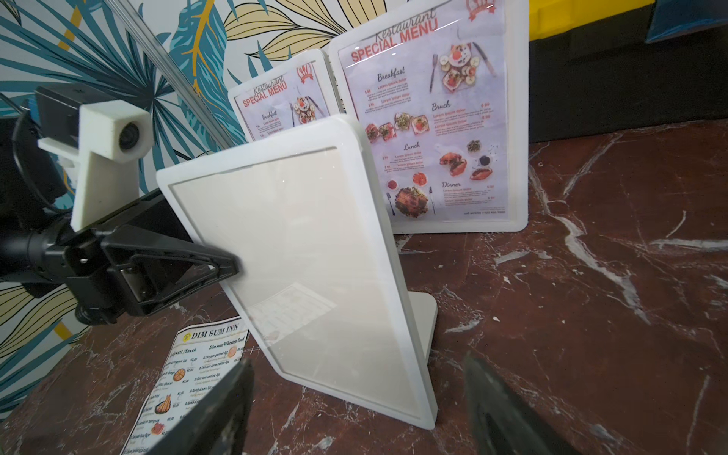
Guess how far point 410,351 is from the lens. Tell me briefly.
It's 159mm away.
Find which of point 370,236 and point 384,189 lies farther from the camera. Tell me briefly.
point 384,189
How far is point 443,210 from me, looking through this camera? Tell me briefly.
The camera is 304mm from point 443,210.
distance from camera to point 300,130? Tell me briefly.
It's roughly 120mm from the lens.
